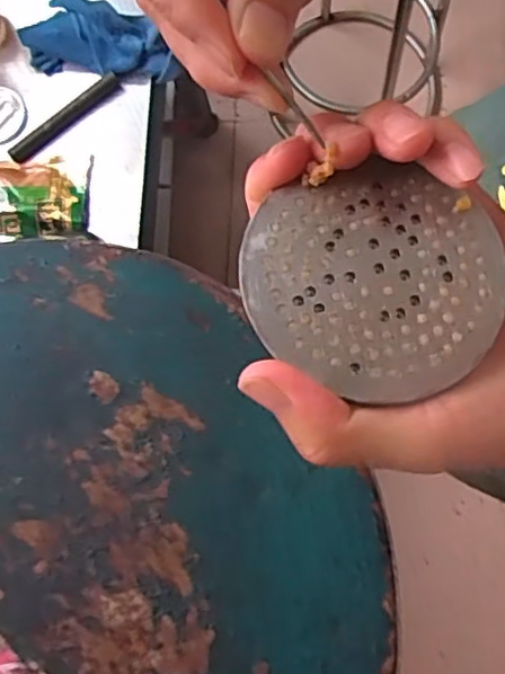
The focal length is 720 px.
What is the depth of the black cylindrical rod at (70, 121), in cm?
100.9
